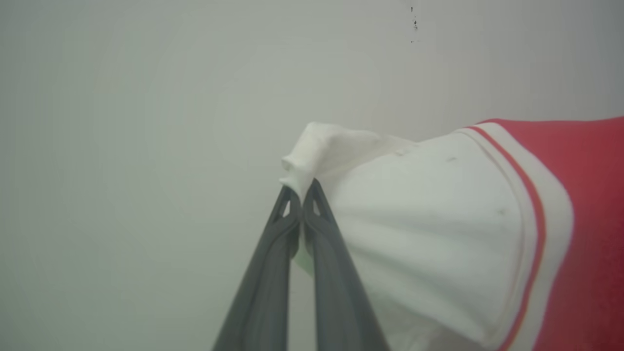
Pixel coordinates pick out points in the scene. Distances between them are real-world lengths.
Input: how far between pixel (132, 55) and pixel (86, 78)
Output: around 83mm
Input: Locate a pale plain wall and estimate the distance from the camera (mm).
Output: (146, 122), 370mm
